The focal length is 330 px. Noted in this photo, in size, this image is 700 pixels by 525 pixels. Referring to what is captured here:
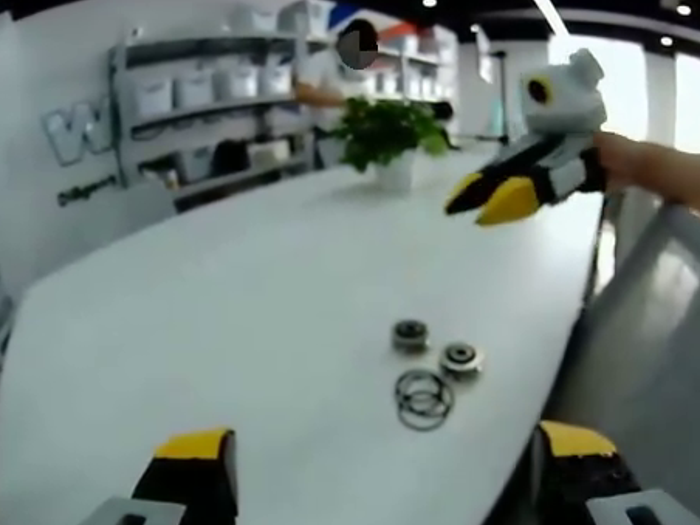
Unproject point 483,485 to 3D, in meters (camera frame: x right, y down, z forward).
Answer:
(0.094, 0.161, 0.183)

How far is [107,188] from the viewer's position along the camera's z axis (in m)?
1.957

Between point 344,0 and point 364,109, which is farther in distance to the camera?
point 344,0

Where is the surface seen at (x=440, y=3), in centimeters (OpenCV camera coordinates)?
(124.5, -391.8, 367.9)

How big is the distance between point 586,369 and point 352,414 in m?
0.249

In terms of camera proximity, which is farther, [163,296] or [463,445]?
[163,296]

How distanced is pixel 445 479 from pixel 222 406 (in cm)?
21.4

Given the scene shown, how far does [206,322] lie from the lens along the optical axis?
0.421m

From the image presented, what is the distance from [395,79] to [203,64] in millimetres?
2209

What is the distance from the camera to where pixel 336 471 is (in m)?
0.214

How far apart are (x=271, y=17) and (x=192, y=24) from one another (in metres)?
0.654

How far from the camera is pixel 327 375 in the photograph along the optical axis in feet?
1.032

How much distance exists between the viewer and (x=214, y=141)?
8.413 feet

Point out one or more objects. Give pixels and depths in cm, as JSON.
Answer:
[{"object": "wheels", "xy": [409, 336], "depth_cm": 32.6}]

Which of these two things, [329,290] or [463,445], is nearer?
[463,445]

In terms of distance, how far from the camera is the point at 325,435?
246 millimetres

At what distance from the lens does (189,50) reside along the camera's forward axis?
187.8cm

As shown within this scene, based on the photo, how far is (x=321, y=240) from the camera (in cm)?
65.8
